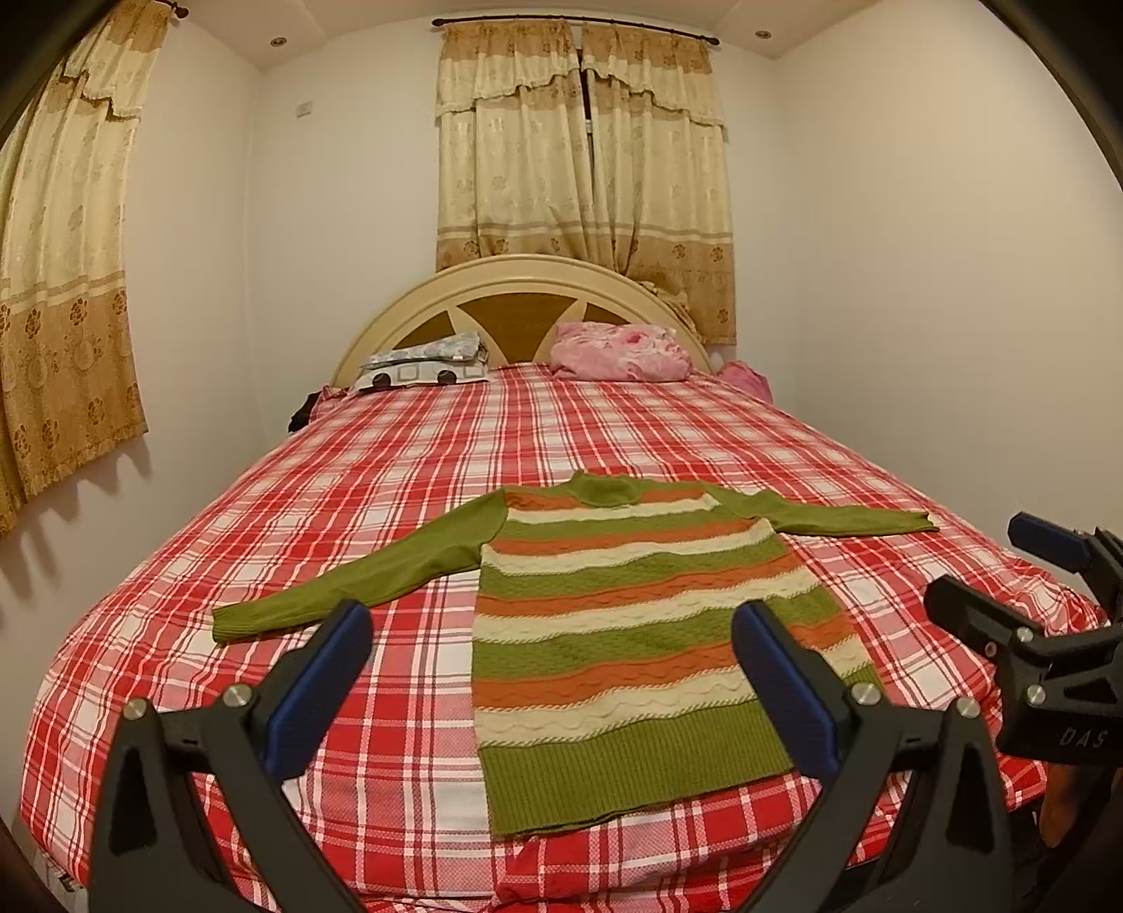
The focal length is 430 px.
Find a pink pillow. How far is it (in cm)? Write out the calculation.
Position in the image: (587, 350)
Opposite edges: (551, 349), (689, 355)
Size in pixels = √((689 - 551)² + (355 - 349)²) = 138 px
Real size ≈ 58.0 cm
Distance from the camera = focal length · real size / size in pixels = 430 · 58.0 / 138 = 180.7 cm
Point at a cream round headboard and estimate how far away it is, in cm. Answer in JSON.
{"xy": [512, 299], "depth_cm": 189.9}
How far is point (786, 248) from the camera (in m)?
1.88
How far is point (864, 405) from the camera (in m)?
1.57
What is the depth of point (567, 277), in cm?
188.0
